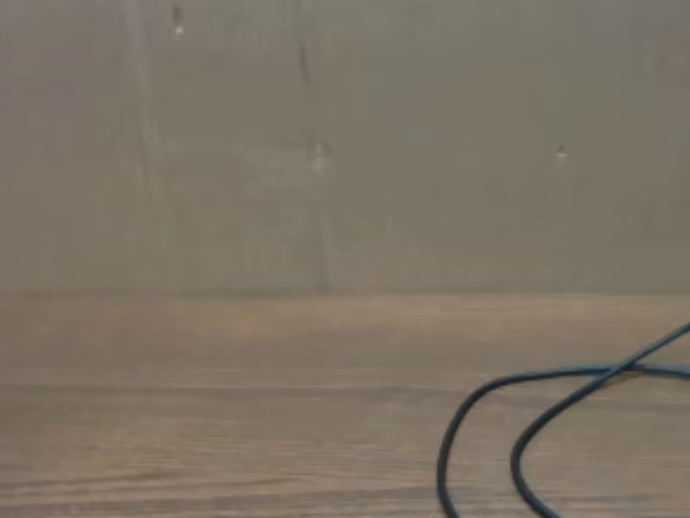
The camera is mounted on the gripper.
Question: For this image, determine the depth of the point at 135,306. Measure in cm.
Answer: Depth: 67.9 centimeters.

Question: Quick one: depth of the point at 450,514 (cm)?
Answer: I'd say 37.7 centimeters.

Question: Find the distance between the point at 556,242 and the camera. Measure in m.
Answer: Looks like 0.610 meters.

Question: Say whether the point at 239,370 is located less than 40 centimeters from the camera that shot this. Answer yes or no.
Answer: No.

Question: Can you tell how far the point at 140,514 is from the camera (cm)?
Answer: It's 40.6 centimeters away.

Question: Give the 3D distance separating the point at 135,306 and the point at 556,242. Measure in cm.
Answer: roughly 36.3 centimeters

